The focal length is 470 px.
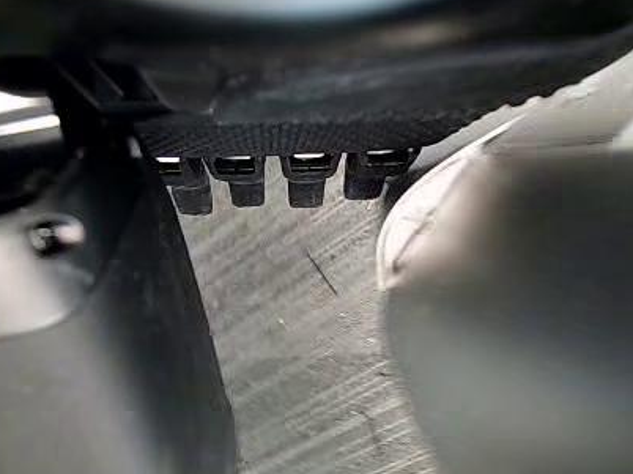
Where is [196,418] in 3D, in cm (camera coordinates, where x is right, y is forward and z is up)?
(-1.7, 6.2, -2.5)

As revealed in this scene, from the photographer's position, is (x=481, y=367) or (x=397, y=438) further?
(x=397, y=438)

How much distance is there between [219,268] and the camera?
0.69m

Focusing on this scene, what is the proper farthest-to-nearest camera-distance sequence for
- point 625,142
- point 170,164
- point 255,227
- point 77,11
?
point 255,227 > point 625,142 > point 170,164 > point 77,11

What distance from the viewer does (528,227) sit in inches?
5.43

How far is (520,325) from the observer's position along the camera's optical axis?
124mm

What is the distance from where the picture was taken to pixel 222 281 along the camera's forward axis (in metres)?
0.70

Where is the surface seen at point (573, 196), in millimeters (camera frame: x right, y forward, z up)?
(66, 135, 10)

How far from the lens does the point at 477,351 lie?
128 mm

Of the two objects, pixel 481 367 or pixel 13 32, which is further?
pixel 481 367

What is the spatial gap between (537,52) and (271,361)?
27.05 inches

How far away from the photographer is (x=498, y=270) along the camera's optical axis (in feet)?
0.45

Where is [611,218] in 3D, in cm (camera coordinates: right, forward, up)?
(7.0, 12.4, 0.4)

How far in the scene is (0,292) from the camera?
1.62 inches

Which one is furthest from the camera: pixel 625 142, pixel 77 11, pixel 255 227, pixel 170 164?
pixel 255 227

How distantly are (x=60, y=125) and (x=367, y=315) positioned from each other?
2.117 ft

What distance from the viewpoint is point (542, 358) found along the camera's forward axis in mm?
116

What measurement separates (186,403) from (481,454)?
0.09 m

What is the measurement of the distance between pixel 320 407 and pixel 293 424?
0.174 feet

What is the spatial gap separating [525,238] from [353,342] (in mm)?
566

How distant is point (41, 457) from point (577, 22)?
7.0 cm

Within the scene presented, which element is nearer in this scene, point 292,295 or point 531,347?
point 531,347

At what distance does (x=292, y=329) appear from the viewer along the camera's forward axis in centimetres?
69.1
